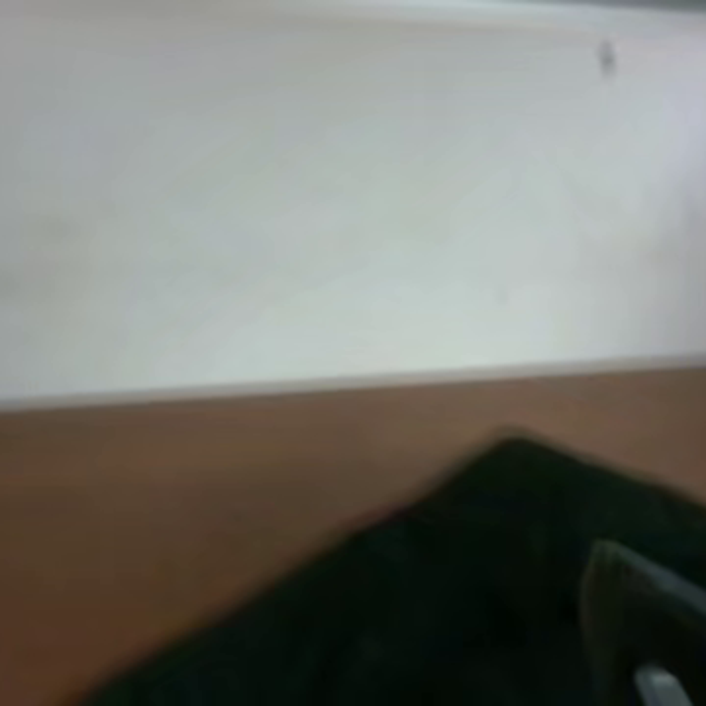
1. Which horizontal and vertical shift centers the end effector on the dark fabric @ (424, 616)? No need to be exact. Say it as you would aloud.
eighty-four millimetres right; two hundred twenty-one millimetres down
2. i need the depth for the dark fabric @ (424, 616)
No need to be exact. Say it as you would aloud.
three hundred sixty-one millimetres
